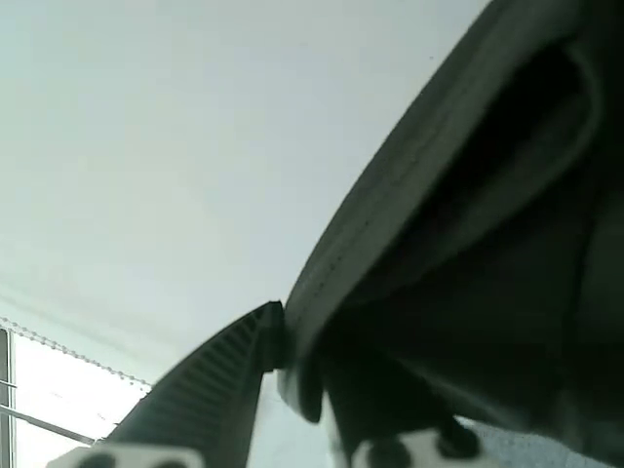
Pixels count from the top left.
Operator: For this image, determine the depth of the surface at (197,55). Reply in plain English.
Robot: The surface at (197,55) has a depth from the camera of 33.8 cm.
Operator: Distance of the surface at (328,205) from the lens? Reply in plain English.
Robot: The surface at (328,205) lies at roughly 39.4 cm from the camera.
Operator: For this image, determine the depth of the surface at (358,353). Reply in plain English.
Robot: The distance from the camera to the surface at (358,353) is 10.9 cm.
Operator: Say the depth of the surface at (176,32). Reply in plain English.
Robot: The distance between the lens and the surface at (176,32) is 33.2 cm.
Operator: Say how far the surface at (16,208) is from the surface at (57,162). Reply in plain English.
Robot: A straight line from the surface at (16,208) to the surface at (57,162) would be 7.6 cm long.
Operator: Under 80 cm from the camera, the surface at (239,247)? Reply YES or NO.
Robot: YES
